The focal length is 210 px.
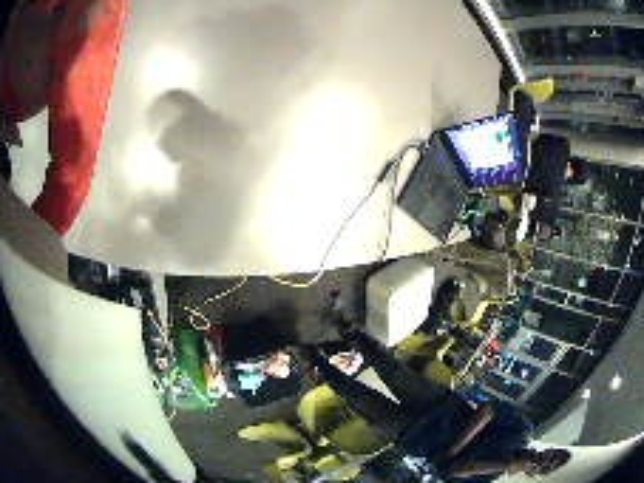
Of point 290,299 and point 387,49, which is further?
point 290,299

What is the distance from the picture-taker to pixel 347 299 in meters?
1.637

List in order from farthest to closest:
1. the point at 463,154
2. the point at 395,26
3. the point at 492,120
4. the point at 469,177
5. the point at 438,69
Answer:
the point at 469,177 > the point at 463,154 > the point at 438,69 > the point at 492,120 > the point at 395,26

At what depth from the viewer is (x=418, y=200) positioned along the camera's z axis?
55.3 centimetres

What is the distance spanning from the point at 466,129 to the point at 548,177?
3.491ft

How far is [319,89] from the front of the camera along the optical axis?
0.315m

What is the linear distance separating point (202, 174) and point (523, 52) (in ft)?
12.875

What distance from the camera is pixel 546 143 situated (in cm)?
79.0

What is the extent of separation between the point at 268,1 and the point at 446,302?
9.877 ft

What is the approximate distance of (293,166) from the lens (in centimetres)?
36.5

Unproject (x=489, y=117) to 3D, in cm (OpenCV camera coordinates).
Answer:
(42.5, -28.6, 36.8)

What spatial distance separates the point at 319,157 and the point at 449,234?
0.645 m

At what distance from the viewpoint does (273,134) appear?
32.3 cm

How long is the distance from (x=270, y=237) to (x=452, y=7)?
885mm

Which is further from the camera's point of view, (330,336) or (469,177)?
(330,336)

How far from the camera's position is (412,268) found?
1.537 m

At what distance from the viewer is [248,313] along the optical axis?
4.206 feet

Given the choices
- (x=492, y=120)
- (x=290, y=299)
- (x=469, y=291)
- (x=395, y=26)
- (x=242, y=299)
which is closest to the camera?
(x=395, y=26)

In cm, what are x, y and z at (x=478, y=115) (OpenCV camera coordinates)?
(61.7, -46.3, 59.0)

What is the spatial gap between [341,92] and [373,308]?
1.552m

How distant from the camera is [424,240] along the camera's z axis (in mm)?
678

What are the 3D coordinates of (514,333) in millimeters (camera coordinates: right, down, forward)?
(4974, 3140, 4490)

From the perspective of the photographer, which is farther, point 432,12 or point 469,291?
point 469,291
